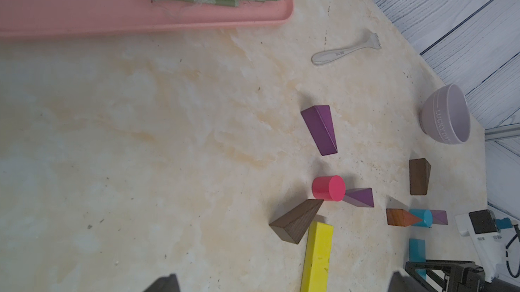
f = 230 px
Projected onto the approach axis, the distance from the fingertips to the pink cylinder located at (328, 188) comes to 169 mm.
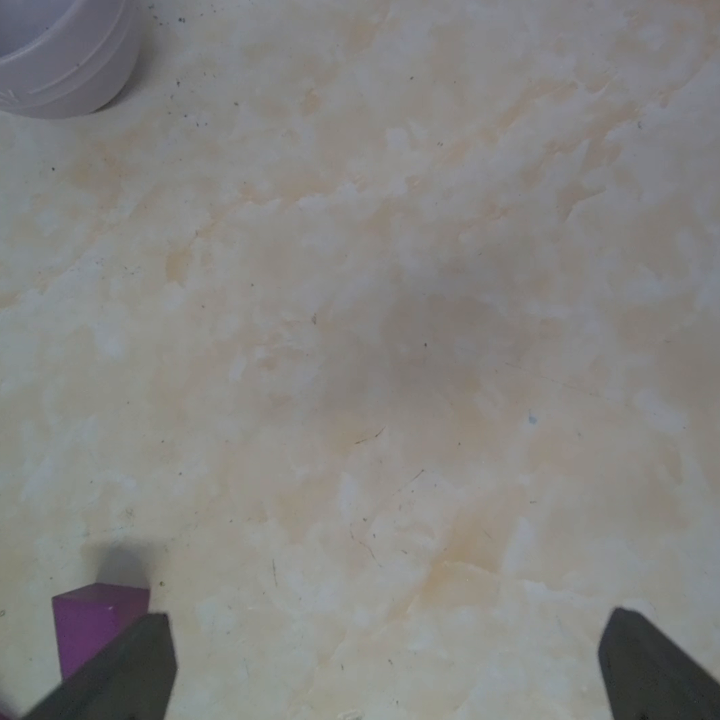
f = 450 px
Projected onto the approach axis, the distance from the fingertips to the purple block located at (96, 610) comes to 67 mm.
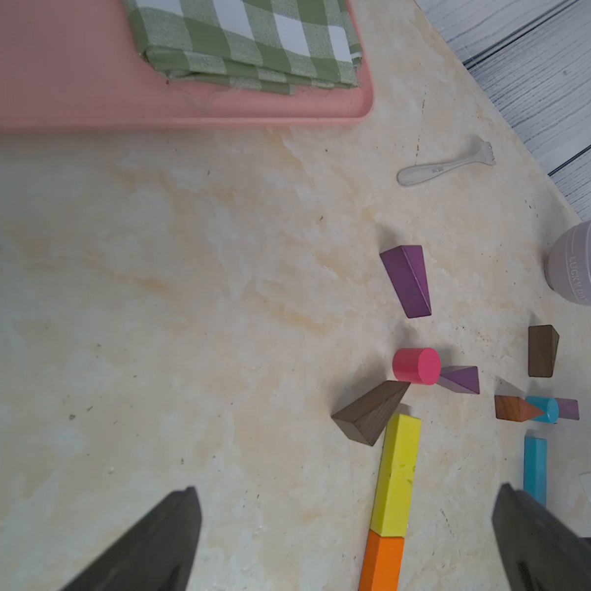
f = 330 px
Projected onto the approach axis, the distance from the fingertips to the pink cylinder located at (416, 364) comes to 165 mm.
